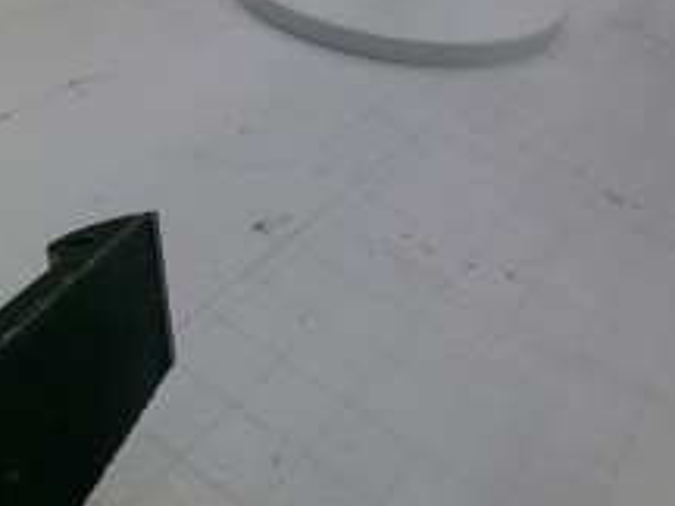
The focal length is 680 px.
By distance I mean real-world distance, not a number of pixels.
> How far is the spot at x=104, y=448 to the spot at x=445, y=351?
Approx. 144 mm.
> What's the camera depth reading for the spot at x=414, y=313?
Approx. 221 mm.
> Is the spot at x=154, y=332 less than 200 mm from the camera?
Yes.
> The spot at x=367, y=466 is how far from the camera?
Approx. 181 mm.
